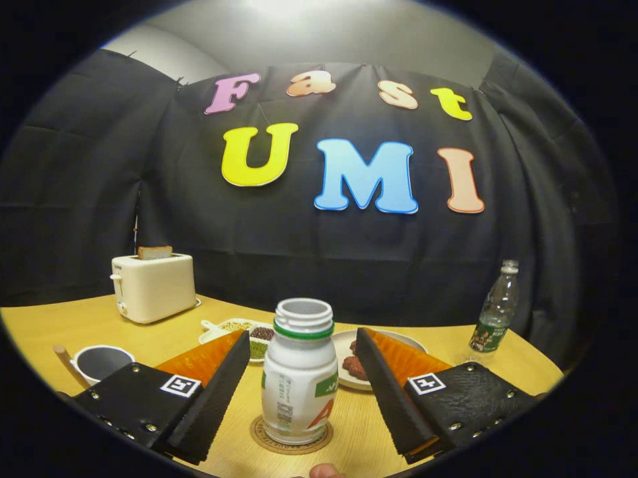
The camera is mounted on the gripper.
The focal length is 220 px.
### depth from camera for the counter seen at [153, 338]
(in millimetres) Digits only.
297

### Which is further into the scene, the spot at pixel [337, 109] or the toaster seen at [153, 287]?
spot at pixel [337, 109]

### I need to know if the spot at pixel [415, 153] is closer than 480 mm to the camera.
No.

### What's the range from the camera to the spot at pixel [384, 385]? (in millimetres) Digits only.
80

